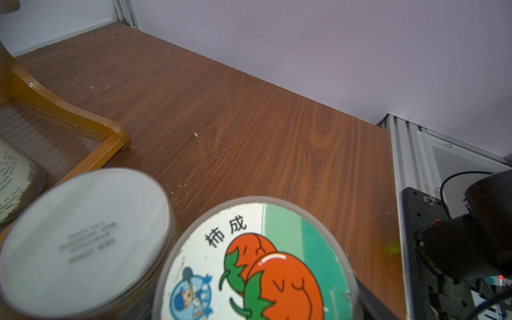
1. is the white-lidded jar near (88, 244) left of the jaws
yes
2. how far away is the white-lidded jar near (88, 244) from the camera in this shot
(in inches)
4.1
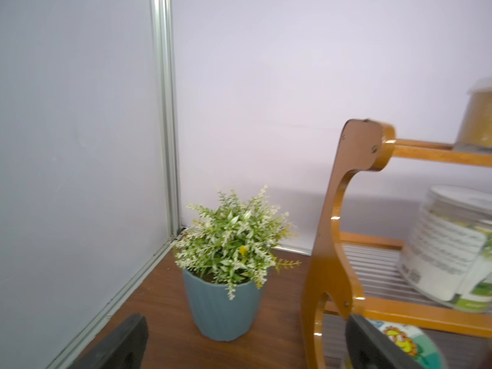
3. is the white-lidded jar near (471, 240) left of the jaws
no
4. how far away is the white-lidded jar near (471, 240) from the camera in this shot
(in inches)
7.4
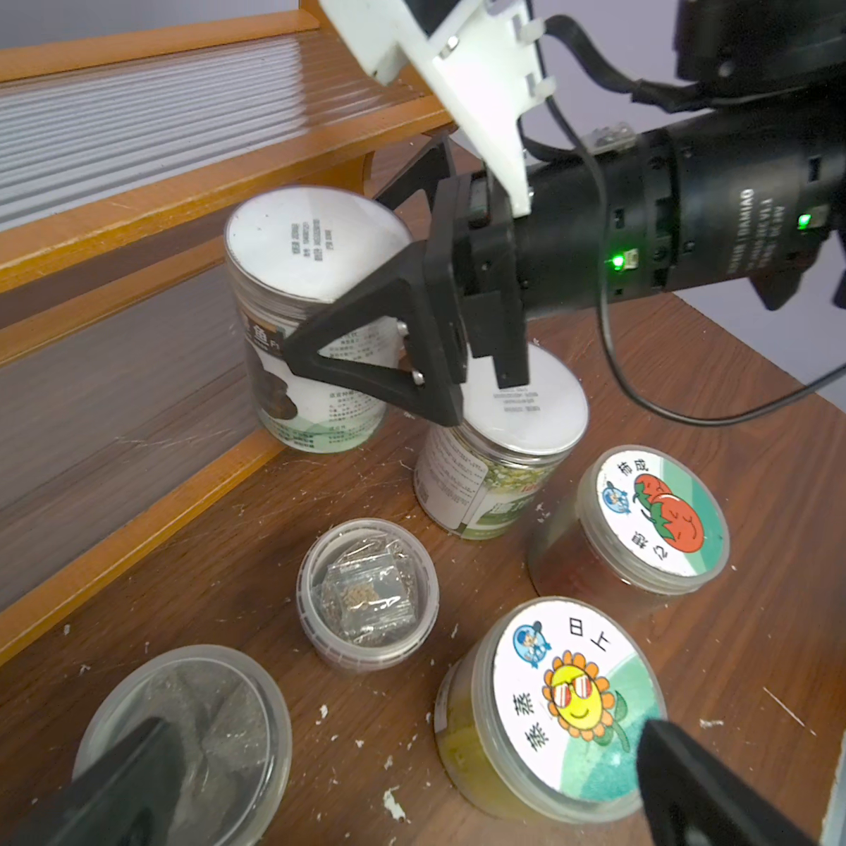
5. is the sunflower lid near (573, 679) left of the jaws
no
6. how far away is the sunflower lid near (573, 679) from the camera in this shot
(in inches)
8.1
